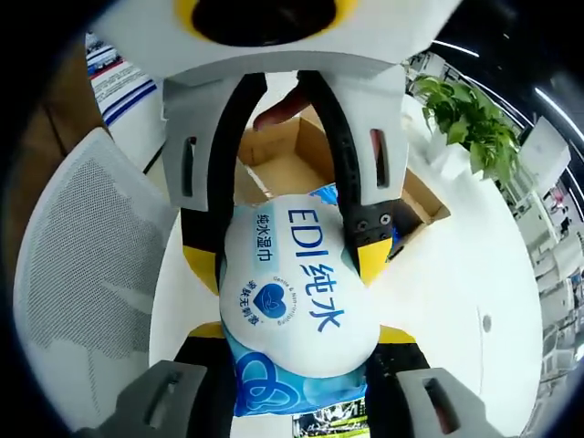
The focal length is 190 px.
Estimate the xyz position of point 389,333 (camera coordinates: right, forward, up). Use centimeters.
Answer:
(4.5, 8.3, -5.0)

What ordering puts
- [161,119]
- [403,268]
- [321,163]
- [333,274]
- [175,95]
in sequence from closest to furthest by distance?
[175,95]
[333,274]
[403,268]
[321,163]
[161,119]

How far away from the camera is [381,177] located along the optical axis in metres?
0.076

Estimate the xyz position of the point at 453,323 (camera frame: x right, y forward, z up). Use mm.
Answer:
(260, 229, -150)

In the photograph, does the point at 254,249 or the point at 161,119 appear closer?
the point at 254,249

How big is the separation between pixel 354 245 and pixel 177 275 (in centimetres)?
24.5

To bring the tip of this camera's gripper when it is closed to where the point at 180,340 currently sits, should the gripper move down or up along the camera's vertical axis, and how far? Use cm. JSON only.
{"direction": "down", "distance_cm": 7.7}

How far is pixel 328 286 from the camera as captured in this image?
88 millimetres

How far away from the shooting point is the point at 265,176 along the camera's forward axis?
33.3cm

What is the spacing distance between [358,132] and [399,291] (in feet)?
0.844

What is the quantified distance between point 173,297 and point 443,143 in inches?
26.71

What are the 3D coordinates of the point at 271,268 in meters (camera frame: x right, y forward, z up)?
(-0.015, 0.090, -0.016)

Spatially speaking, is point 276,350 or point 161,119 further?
point 161,119

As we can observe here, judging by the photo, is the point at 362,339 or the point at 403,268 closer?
the point at 362,339

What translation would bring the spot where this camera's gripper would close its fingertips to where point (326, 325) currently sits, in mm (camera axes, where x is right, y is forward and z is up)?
(-1, -53, 18)

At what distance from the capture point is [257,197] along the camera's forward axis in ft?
0.776

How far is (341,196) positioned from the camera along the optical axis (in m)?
0.084

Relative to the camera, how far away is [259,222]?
0.108 m

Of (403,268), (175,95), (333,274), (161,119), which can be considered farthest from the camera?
(161,119)

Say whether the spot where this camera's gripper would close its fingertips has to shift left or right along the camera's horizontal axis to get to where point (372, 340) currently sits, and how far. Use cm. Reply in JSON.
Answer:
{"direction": "right", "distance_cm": 2.1}

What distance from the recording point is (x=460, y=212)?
37.9 cm

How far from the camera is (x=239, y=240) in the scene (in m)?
0.100

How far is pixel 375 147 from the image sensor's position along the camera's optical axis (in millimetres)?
68

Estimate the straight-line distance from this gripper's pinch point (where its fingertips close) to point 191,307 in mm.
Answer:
177

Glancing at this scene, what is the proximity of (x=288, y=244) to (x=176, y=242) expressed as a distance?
9.41 inches
